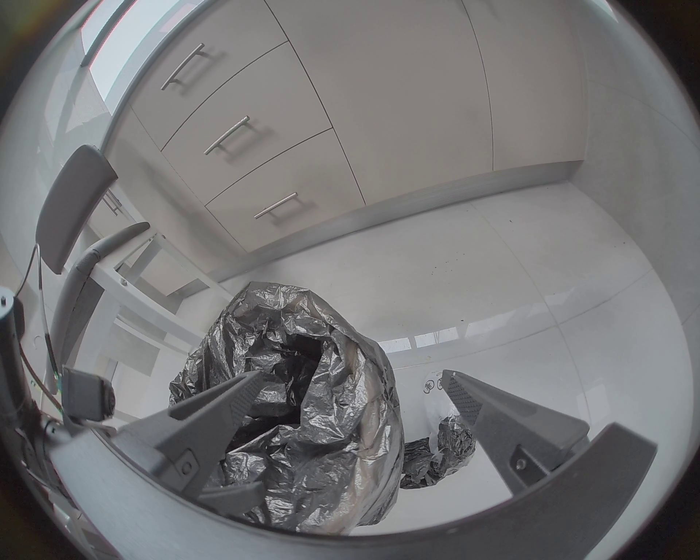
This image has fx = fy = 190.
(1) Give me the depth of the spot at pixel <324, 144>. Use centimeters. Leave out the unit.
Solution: 38.1
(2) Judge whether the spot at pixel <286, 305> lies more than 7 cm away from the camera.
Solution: yes
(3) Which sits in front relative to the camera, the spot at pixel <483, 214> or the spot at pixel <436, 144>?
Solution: spot at pixel <436, 144>
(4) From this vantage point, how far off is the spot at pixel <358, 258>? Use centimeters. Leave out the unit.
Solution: 55.8
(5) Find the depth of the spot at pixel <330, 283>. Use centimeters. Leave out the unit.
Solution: 53.6
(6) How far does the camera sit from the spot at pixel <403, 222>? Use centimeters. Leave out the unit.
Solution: 58.3
